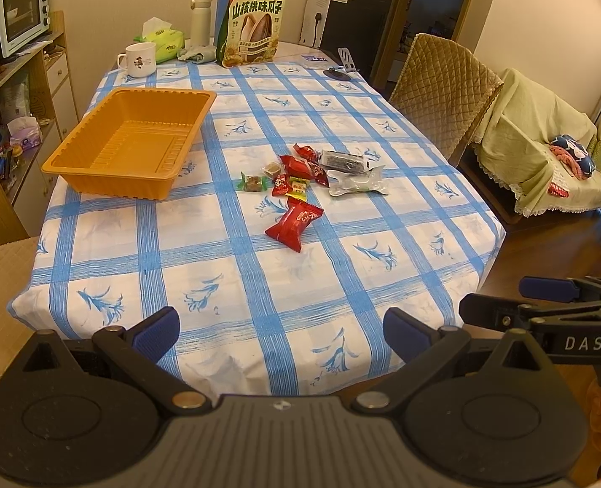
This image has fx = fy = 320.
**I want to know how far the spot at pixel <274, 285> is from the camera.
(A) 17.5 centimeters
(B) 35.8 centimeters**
B

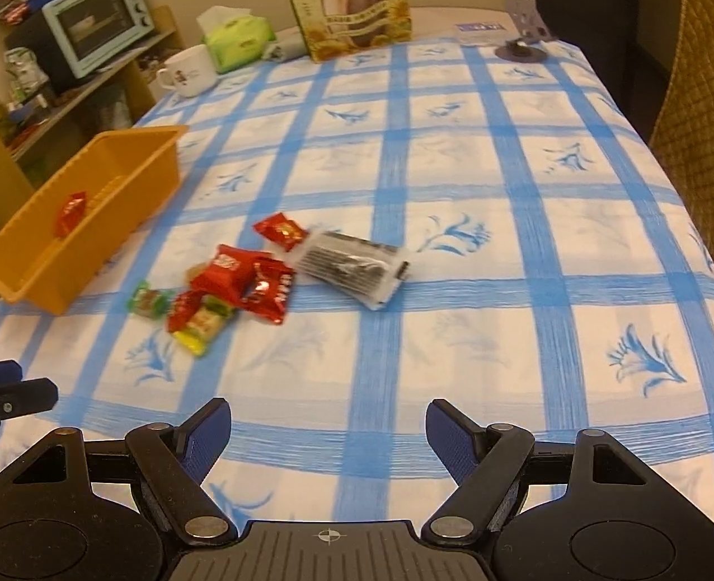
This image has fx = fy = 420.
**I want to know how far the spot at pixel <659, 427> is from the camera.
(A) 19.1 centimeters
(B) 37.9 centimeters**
A

